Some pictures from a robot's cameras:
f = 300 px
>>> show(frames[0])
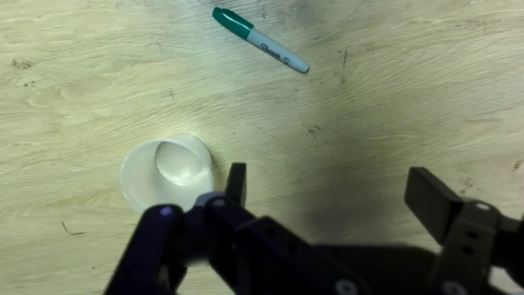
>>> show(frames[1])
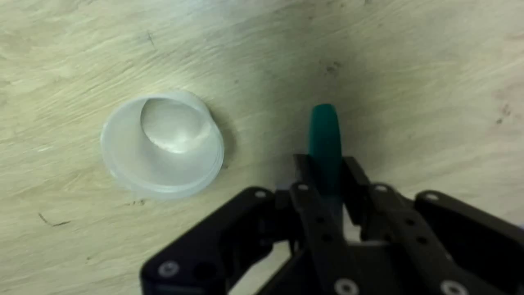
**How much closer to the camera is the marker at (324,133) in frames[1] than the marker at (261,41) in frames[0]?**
22.0 cm

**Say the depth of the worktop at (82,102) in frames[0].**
42.2 cm

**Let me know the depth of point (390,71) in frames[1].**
36.0 cm

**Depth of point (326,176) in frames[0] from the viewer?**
45.2 cm

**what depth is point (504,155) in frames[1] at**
42.3 cm

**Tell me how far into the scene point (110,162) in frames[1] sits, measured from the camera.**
29.4 cm

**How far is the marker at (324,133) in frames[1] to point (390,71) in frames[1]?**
24.7 cm

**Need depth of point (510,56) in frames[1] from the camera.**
36.5 cm

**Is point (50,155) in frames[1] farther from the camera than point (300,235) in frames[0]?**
no

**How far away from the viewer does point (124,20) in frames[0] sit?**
38.5 cm

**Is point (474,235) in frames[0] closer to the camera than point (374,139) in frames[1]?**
yes

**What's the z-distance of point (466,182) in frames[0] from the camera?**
44.9 cm

